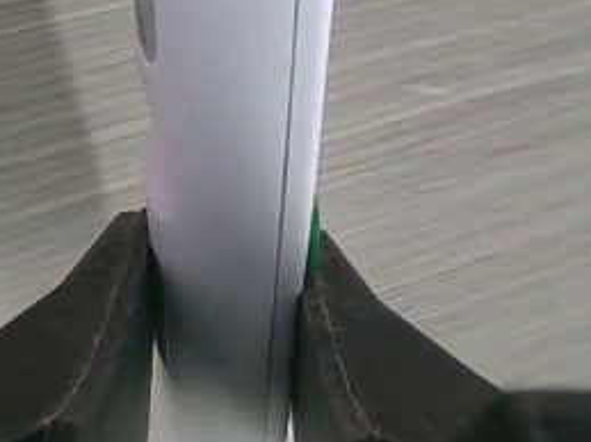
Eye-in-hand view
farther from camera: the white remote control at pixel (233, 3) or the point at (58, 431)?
white remote control at pixel (233, 3)
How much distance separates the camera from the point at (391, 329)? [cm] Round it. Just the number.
10
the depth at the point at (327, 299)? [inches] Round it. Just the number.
4
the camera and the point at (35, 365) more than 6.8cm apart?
Yes.
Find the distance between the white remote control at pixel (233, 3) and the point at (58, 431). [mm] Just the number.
45
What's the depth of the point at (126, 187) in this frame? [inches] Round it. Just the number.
9
